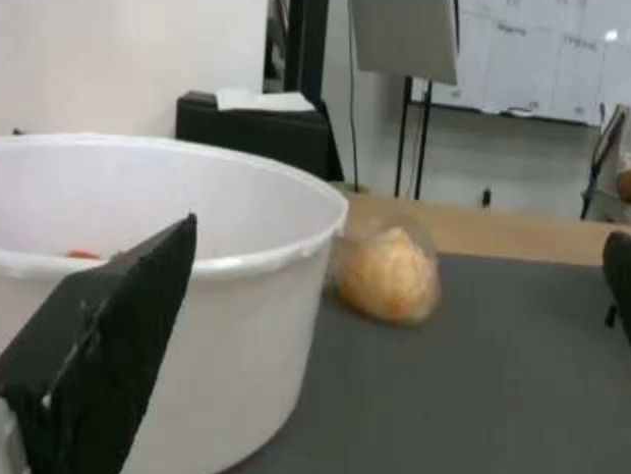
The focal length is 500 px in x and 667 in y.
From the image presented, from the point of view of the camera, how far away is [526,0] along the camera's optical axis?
104.75 inches

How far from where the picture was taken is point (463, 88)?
2.75m

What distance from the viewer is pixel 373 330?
394mm

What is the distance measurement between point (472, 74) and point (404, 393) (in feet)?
8.74

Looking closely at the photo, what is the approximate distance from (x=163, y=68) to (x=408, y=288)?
1.694 ft

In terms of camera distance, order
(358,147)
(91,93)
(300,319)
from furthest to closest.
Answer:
(358,147) > (91,93) > (300,319)

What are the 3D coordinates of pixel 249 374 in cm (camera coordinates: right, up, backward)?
(-3.0, -4.8, -23.4)

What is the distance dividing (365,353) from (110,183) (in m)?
0.21

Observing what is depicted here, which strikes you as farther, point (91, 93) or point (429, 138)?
point (429, 138)

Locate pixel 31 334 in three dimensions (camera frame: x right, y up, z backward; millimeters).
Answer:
(-46, -12, -83)

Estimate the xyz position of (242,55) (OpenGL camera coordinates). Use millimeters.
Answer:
(-109, 207, -762)

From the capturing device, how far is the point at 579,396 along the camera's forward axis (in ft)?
1.13

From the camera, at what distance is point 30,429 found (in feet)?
0.24

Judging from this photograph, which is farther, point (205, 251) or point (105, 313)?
point (205, 251)

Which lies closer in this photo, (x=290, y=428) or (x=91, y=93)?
(x=290, y=428)

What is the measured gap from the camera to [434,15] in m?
1.70

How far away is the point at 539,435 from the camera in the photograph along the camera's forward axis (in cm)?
30.3

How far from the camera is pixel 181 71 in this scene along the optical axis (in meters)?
0.76

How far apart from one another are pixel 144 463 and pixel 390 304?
218 millimetres

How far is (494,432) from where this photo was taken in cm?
30.2

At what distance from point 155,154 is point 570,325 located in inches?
15.09

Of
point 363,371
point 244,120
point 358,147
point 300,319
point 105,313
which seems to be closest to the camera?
point 105,313

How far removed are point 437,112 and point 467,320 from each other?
2677 mm
